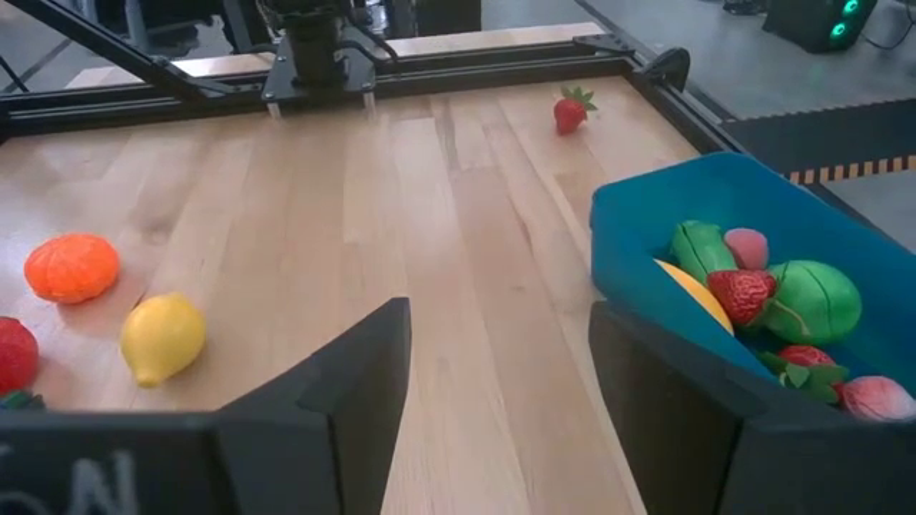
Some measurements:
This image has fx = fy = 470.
Which side of the image centre has room free of the blue tupperware, left or right?
Left.
Turn the image upside down: which of the blue tupperware or the strawberry at (x=742, y=288) would now appear higher?
The strawberry.
To bring the strawberry at (x=742, y=288) to the middle of the view, should the image content be dragged right or left?
Left.
When the blue tupperware is dragged toward the photo's centre, which side of it leads, right or left?
Left.
